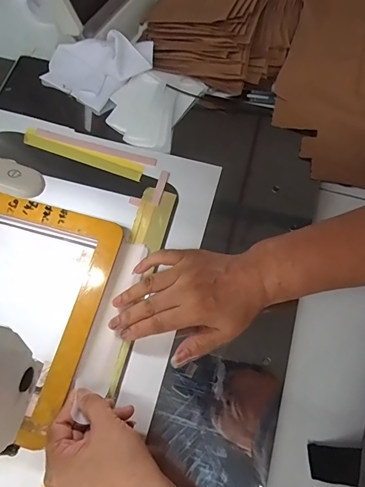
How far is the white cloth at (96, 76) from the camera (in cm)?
49.8
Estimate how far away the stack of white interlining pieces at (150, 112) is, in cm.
49.8
